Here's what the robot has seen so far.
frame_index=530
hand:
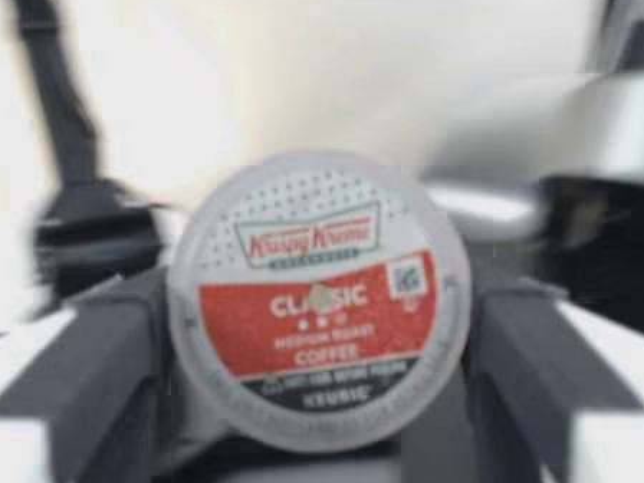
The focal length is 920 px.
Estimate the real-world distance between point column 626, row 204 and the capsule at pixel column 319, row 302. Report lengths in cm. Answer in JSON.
{"result_cm": 23.0}
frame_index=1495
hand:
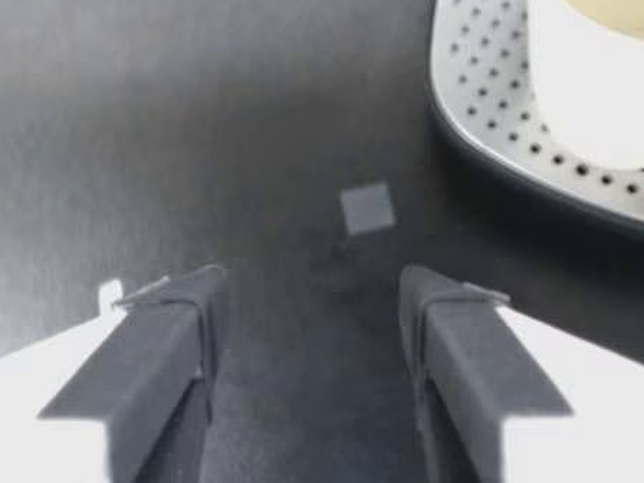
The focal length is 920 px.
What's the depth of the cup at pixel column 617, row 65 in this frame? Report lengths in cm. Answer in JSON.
{"result_cm": 26.0}
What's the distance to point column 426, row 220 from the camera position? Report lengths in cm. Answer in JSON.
{"result_cm": 36.5}
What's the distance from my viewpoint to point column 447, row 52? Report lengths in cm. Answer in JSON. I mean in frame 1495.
{"result_cm": 35.1}
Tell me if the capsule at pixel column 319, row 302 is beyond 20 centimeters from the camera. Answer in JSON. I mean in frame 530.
{"result": false}
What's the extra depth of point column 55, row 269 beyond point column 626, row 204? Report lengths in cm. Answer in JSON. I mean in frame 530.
{"result_cm": 27.7}
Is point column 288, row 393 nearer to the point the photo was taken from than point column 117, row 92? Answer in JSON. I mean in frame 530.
{"result": true}
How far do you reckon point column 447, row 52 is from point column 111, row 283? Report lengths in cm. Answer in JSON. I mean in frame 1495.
{"result_cm": 16.1}
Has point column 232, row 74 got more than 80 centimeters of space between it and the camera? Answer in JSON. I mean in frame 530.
{"result": true}
